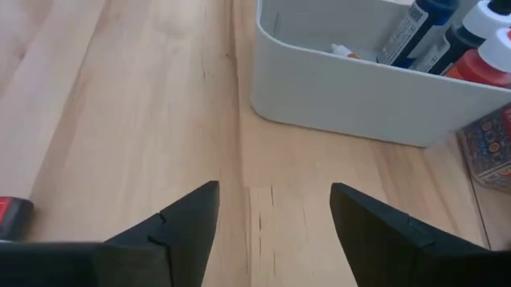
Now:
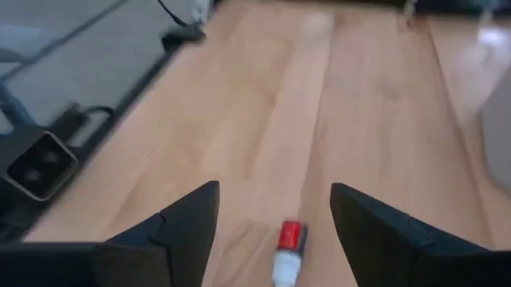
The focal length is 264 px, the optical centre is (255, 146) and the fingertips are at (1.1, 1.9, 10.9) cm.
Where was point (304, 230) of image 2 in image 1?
[19, 206]
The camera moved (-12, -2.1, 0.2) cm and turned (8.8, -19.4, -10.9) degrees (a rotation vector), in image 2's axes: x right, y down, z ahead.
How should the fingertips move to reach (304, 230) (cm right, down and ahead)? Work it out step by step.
Same point in image 1: (19, 206)
Lens distortion: small
Corrected for the turn = (19, 206) rotated by (-8.8, 19.4, 10.9) degrees = (133, 202)
Disparity in x = 133 - 304 = -171 px
Pixels from centre = 133 - 255 = -122 px
Depth = (focal length * move right - pixels from centre * move ahead) / disparity = (264 * (-12) - (-122) * 0.2) / (-171) = (-3168 - (-24.4)) / (-171) = -3143.6 / (-171) = 18.4 cm
Right of the camera = (x - centre x) * depth / focal length = (304 - 255) * 18.4 / 264 = 3.4 cm
Down from the camera = (y - centre y) * depth / focal length = (230 - 146) * 18.4 / 264 = 5.9 cm
From the fingertips = (right, down, depth) - fingertips = (3.4, 5.9, 18.4) - (1.1, 1.9, 10.9) = (2.3, 4.0, 7.5) cm
Is that point where the fingertips would close? no
